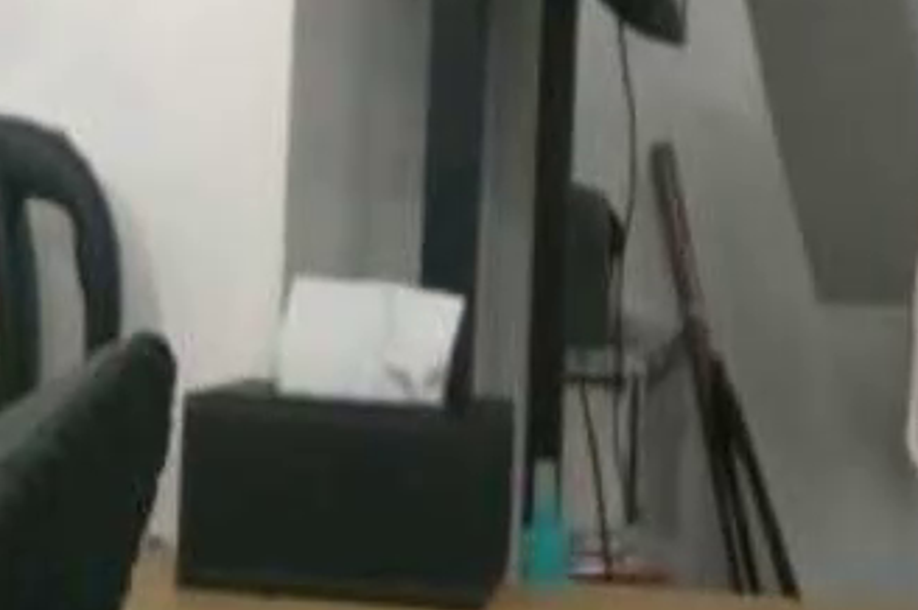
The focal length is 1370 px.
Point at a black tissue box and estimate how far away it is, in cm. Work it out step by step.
Location: (317, 496)
Edge pixels: (184, 485), (514, 506)
Span in the image = sqrt((514 - 184)**2 + (506 - 485)**2) = 331 px
Real span ~ 20.8 cm
Distance from the camera = focal length * real span / span in the image = 1370 * 20.8 / 331 = 86.1 cm
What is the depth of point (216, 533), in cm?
86.3
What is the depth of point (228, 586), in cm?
86.7
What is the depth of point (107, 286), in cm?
92.6
